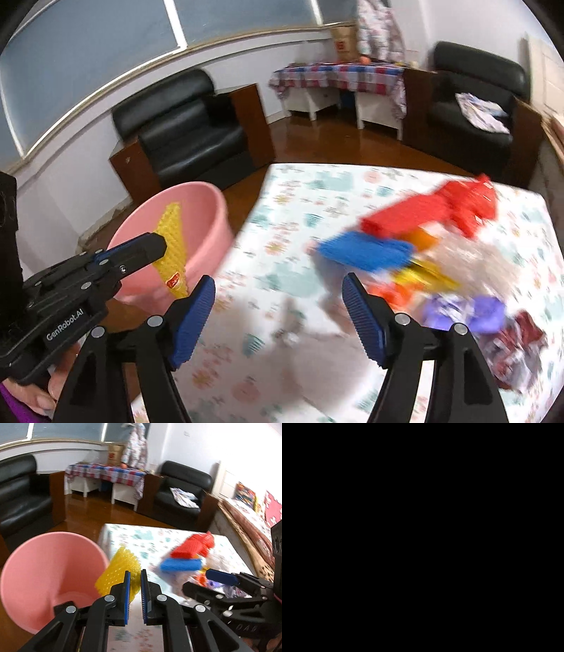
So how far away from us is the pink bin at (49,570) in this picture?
0.26 m.

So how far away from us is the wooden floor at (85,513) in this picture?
1.38 m.

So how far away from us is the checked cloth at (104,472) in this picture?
1.46 m.

